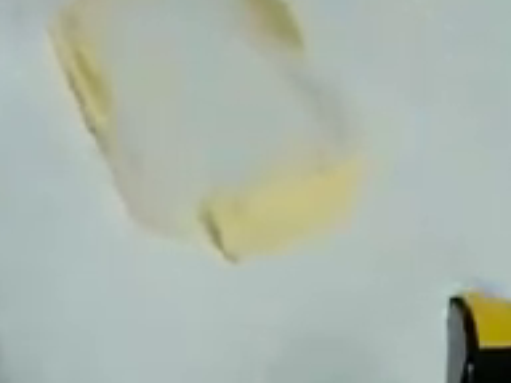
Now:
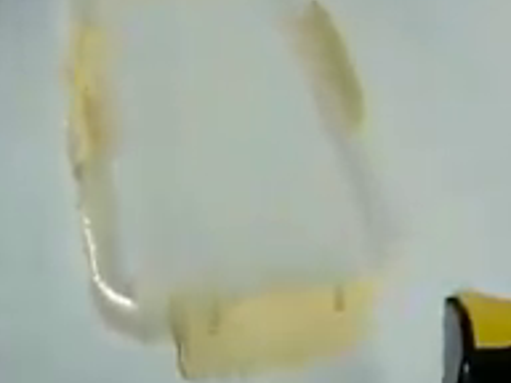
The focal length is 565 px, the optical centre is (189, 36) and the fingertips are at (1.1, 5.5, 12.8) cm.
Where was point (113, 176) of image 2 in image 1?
[123, 133]
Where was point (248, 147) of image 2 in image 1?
[226, 94]
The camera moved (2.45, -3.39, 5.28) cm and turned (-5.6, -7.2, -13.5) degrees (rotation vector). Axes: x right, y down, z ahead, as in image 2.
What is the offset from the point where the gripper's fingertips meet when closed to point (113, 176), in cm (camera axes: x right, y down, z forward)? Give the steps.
Same point in image 1: (123, 133)
Lens distortion: small
With the camera's turn undone = (123, 133) rotated by (5.6, 7.2, 13.5) degrees = (180, 67)
Shift in y = 67 − 176 = -109 px
Pixels from centre = 67 − 36 = 31 px
Depth = (focal length × move down − pixels from centre × move ahead) / shift = (565 × (-3.39) − 31 × 5.28) / (-109) = (-1915.35 − 163.68) / (-109) = -2079.03 / (-109) = 19.1 cm
Right of the camera ≈ -2.7 cm
Down from the camera ≈ 4.9 cm
Offset = (right, down, depth) − fingertips = (-2.7, 4.9, 19.1) − (1.1, 5.5, 12.8) = (-3.8, -0.6, 6.3) cm
Is that point where the fingertips would close? no
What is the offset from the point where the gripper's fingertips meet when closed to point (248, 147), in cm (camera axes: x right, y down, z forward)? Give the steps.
Same point in image 1: (226, 94)
Lens distortion: small
With the camera's turn undone = (226, 94) rotated by (5.6, 7.2, 13.5) degrees = (289, 55)
Shift in y = 55 − 147 = -92 px
Pixels from centre = 55 − 36 = 19 px
Depth = (focal length × move down − pixels from centre × move ahead) / shift = (565 × (-3.39) − 19 × 5.28) / (-92) = (-1915.35 − 100.32) / (-92) = -2015.67 / (-92) = 21.9 cm
Right of the camera = (x − centre x) × depth / focal length = (248 − 189) × 21.9 / 565 = 2.3 cm
Down from the camera = (y − centre y) × depth / focal length = (147 − 36) × 21.9 / 565 = 4.3 cm
Offset = (right, down, depth) − fingertips = (2.3, 4.3, 21.9) − (1.1, 5.5, 12.8) = (1.2, -1.2, 9.1) cm
Is that point where the fingertips would close? no
